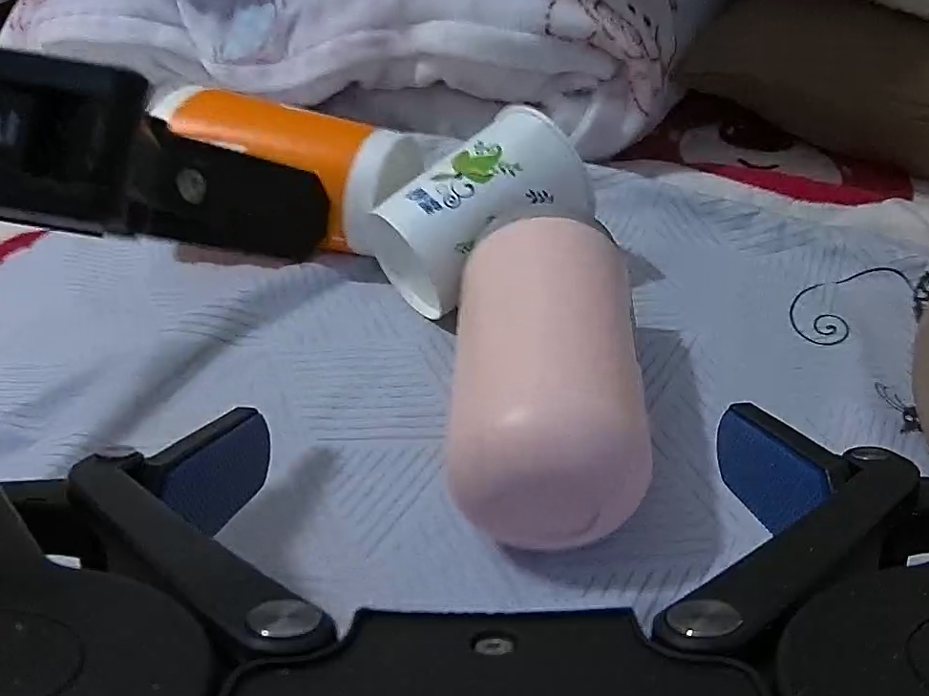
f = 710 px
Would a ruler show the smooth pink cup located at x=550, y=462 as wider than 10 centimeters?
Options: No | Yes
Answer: No
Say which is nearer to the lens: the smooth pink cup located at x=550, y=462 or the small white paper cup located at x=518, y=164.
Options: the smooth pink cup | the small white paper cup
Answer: the smooth pink cup
